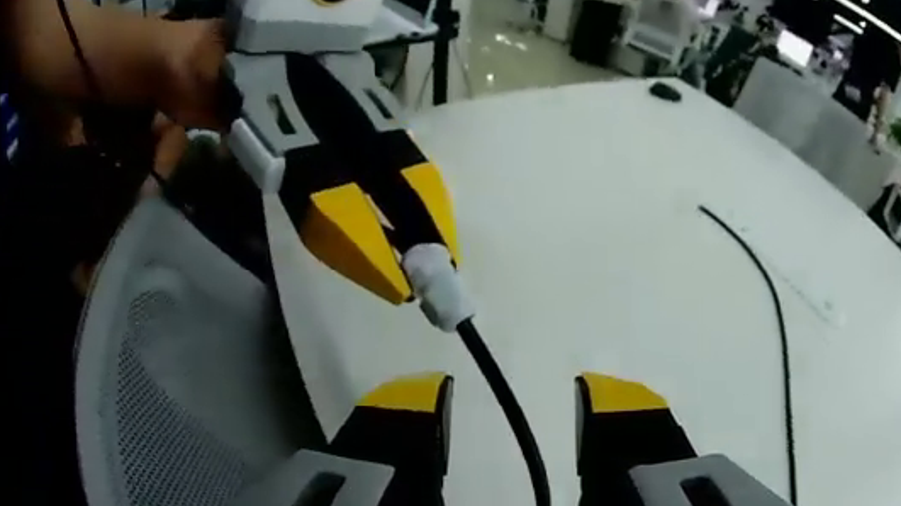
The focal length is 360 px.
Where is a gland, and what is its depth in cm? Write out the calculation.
Location: (433, 284)
Opposite edges: (420, 245), (455, 330)
Size in the image = sqrt((455 - 420)^2 + (330 - 245)^2) = 92 px
Real size: about 3.1 cm
Distance = focal length * real size / size in the image = 360 * 3.1 / 92 = 12.1 cm
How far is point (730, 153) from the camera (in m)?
0.685
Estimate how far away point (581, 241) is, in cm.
41.8
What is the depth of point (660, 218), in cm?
47.2
